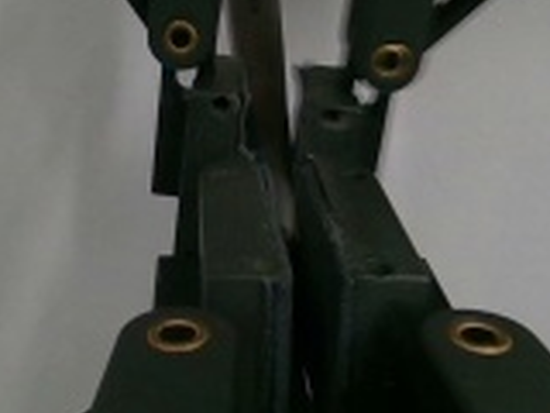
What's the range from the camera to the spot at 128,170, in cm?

18.4 cm

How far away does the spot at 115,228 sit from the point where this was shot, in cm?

17.7 cm

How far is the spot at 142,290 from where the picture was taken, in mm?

170 mm

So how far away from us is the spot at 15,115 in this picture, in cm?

18.7 cm

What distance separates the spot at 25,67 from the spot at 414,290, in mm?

148 mm

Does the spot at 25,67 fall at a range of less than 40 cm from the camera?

Yes

